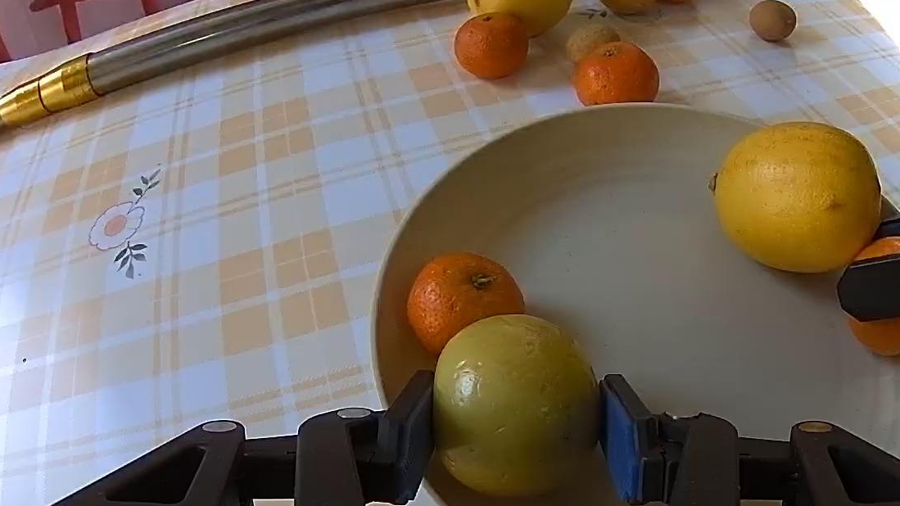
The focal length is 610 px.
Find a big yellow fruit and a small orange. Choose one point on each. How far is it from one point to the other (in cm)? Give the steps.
Big yellow fruit: pixel (797, 192), depth ~ 18.2 cm
Small orange: pixel (455, 291), depth ~ 17.3 cm
Gap across the image ~ 11.2 cm
Depth gap = 18.2 - 17.3 = 0.9 cm
Total distance = sqrt(gap across the image**2 + depth gap**2) = sqrt(11.2**2 + 0.9**2) = 11.2 cm
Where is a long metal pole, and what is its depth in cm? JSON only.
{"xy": [187, 43], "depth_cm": 32.9}
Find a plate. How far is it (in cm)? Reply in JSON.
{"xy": [592, 202], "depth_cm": 23.8}
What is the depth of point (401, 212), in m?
0.246
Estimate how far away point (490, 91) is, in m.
0.303
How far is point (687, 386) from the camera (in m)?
0.186
